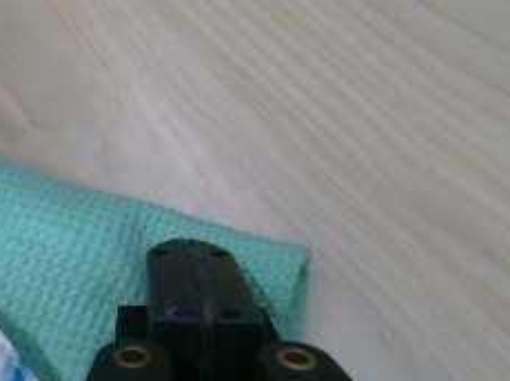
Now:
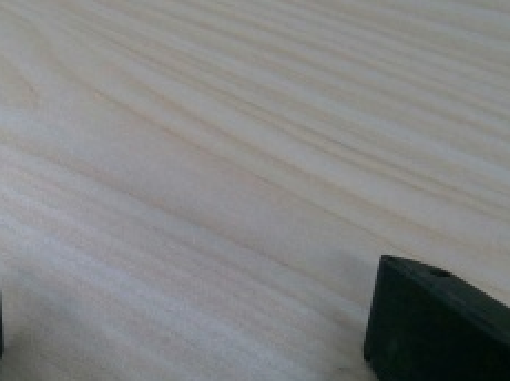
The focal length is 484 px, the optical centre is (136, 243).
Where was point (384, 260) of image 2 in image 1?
on the gripper
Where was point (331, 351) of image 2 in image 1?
out of view
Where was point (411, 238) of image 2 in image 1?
out of view
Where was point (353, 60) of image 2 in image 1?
out of view
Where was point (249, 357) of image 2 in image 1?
out of view
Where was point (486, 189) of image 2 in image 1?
out of view
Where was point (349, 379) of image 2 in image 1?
out of view
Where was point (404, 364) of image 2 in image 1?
on the gripper
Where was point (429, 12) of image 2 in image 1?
out of view
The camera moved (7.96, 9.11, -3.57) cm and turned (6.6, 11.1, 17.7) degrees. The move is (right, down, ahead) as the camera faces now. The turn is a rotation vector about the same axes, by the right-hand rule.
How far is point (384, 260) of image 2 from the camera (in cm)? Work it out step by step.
In image 1: it moves with the camera, so can't triangulate
Depth by eye ~ 8.4 cm
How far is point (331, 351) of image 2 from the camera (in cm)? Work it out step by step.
In image 1: out of view, so can't triangulate
Depth by eye ~ 10.4 cm
